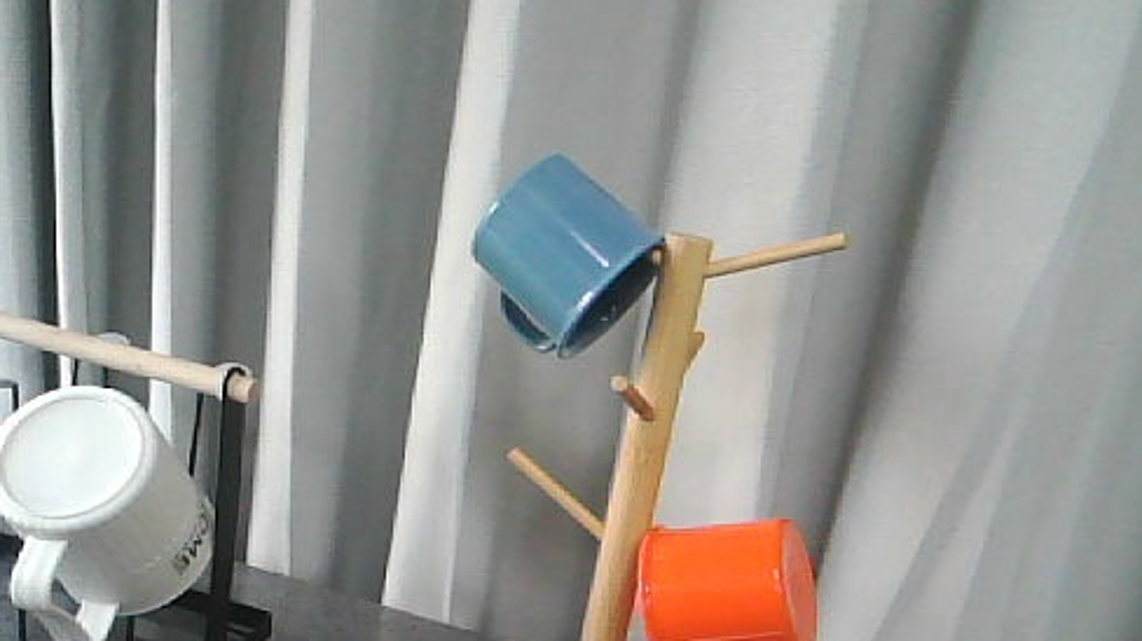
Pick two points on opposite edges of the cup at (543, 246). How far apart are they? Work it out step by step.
Real size ≈ 8.0 cm
Edge pixels: (495, 206), (622, 313)
Size in the image = √((622 - 495)² + (313 - 206)²) = 166 px
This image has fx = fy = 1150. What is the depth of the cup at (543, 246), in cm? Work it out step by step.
Distance = focal length · real size / size in the image = 1150 · 8.0 / 166 = 55.4 cm
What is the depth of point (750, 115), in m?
0.619
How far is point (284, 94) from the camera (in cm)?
67.2
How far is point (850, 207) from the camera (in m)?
0.625
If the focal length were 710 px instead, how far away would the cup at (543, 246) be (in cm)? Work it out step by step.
Distance = focal length · real size / size in the image = 710 · 8.0 / 166 = 34.2 cm
